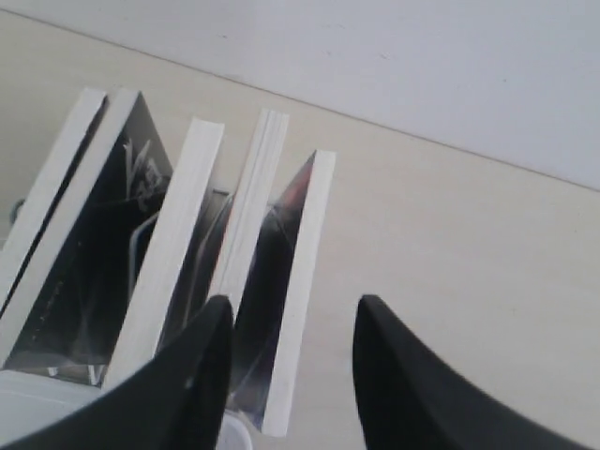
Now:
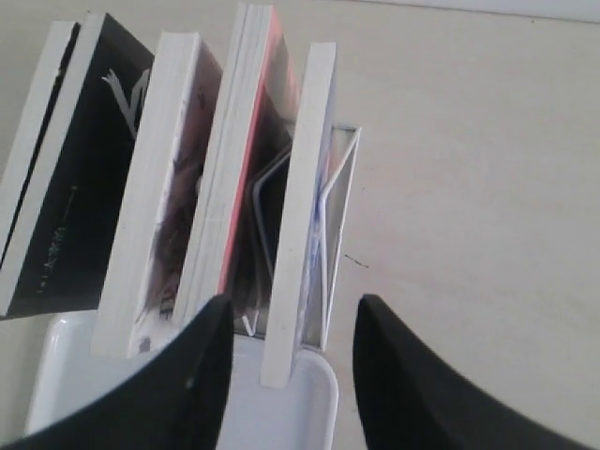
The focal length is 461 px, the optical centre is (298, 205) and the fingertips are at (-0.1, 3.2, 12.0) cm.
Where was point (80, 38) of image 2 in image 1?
[110, 108]
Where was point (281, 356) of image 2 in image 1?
[282, 409]
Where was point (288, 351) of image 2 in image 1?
[288, 404]
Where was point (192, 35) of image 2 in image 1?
[220, 125]
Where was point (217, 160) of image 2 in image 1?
[236, 233]
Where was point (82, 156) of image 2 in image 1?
[94, 210]
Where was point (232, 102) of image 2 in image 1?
[252, 187]
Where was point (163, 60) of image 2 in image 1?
[194, 140]
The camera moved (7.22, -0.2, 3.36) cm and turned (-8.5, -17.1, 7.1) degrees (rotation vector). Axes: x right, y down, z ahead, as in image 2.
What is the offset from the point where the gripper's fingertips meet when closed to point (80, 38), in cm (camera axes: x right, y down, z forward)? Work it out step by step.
Match in image 1: (110, 108)
Lens distortion: small
With the camera's turn undone = (110, 108) rotated by (8.5, 17.1, -7.1) degrees = (239, 59)
Parallax in x = 239 − 80 = 159 px
Pixels from centre = 239 − 298 = -59 px
Depth = (focal length × move right − pixels from centre × move ahead) / parallax = (461 × 7.22 − (-59) × 3.36) / 159 = (3328.42 − (-198.24)) / 159 = 3526.66 / 159 = 22.2 cm
Right of the camera ≈ -10.4 cm
Down from the camera ≈ -7.9 cm
Offset = (right, down, depth) − fingertips = (-10.4, -7.9, 22.2) − (-0.1, 3.2, 12.0) = (-10.3, -11.1, 10.2) cm
Between the fingers? no
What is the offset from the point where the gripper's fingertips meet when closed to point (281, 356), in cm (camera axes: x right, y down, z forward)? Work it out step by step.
Match in image 1: (282, 409)
Lens distortion: small
With the camera's turn undone = (282, 409) rotated by (8.5, 17.1, -7.1) degrees = (441, 330)
Parallax in x = 441 − 281 = 160 px
Pixels from centre = 441 − 298 = 143 px
Depth = (focal length × move right − pixels from centre × move ahead) / parallax = (461 × 7.22 − 143 × 3.36) / 160 = (3328.42 − 480.48) / 160 = 2847.94 / 160 = 17.8 cm
Right of the camera = (x − centre x) × depth / focal length = (281 − 298) × 17.8 / 461 = -0.7 cm
Down from the camera = (y − centre y) × depth / focal length = (356 − 205) × 17.8 / 461 = 5.8 cm
Offset = (right, down, depth) − fingertips = (-0.7, 5.8, 17.8) − (-0.1, 3.2, 12.0) = (-0.6, 2.6, 5.8) cm
Between the fingers? no
